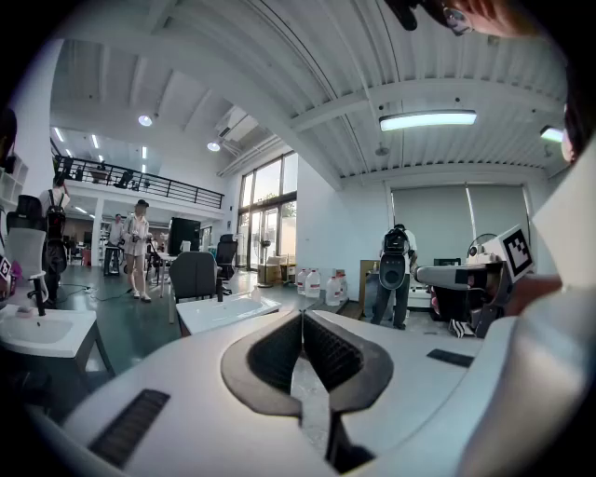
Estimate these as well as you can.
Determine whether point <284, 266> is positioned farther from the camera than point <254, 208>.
no
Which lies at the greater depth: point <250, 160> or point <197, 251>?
point <250, 160>
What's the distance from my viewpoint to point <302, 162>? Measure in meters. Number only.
3.99
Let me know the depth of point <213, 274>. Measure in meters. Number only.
1.20
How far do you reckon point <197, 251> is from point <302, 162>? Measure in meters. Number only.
3.70
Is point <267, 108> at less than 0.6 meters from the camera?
no
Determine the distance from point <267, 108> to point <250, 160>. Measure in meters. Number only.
4.97
